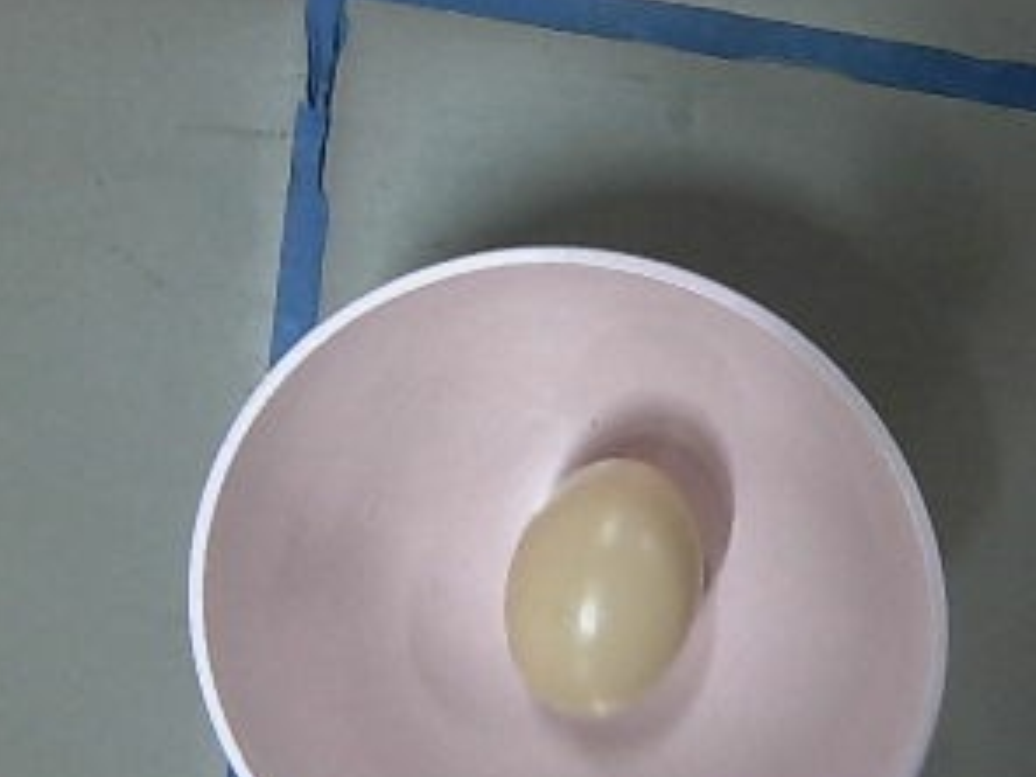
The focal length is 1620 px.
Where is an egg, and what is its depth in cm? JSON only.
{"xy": [603, 575], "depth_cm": 34.8}
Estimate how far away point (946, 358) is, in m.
0.376
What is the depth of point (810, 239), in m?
0.371
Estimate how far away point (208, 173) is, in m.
0.372
